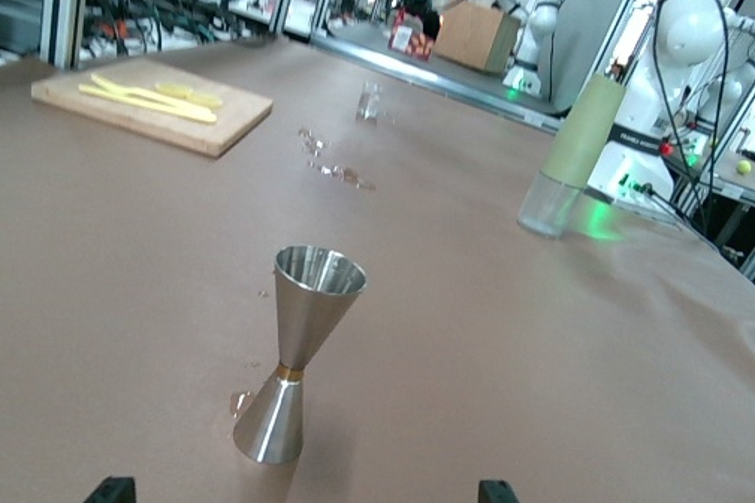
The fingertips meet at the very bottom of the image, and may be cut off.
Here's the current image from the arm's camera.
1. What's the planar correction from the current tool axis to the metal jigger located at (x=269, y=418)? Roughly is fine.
To line the gripper up with the metal jigger located at (x=269, y=418) in its own frame, it should move 3 centimeters to the left and 3 centimeters down.
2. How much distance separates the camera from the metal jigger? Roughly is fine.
Measured from the camera, the metal jigger is 32 centimeters away.
